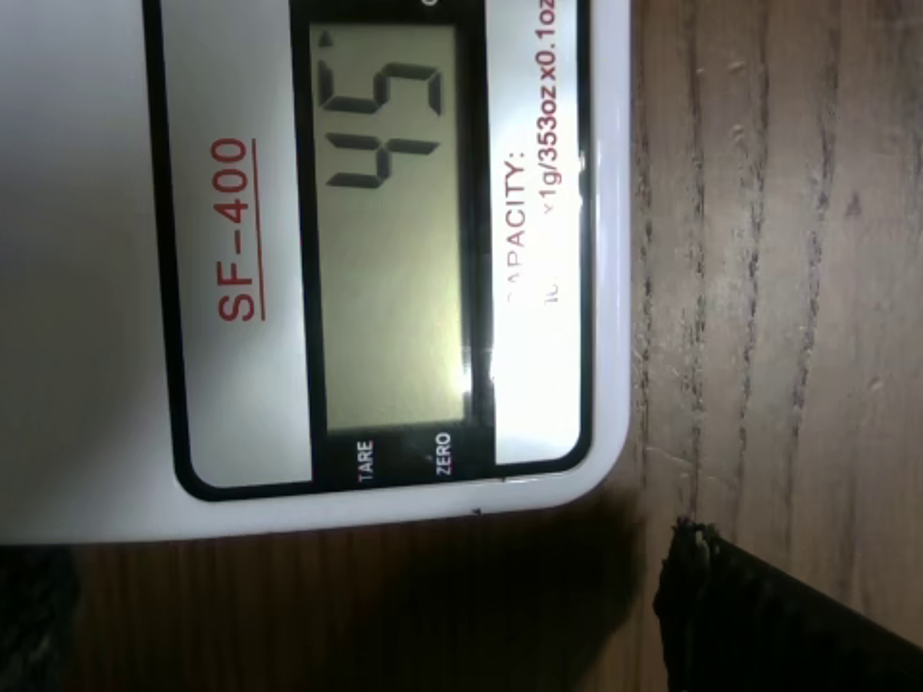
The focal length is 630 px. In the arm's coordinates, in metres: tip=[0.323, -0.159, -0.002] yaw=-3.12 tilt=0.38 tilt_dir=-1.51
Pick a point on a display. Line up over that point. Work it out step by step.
Display: at (399, 250)
Spot straight below the gripper: (367, 542)
Error right in the image ≈ 0.003 m
Error up in the image ≈ 0.048 m
Image right, in the arm's axes = (cos(yaw), sin(yaw)) = (cos(-3.12), sin(-3.12)) = (-1.000, -0.022)
Image up, in the arm's axes = (-sin(yaw), cos(yaw)) = (0.022, -1.000)
Move = error right × image right + error up × image up = 0.003 × (-1.000, -0.022) + 0.048 × (0.022, -1.000) = (-0.002, -0.048) m
Target = tip + move = (0.323, -0.159) + (-0.002, -0.048) = (0.321, -0.207) m
Length of the move = √((-0.002)² + (-0.048)²) = 0.048 m
Lined up to begin with (within 0.02 m)? 0.048 ≥ 0.02, so no
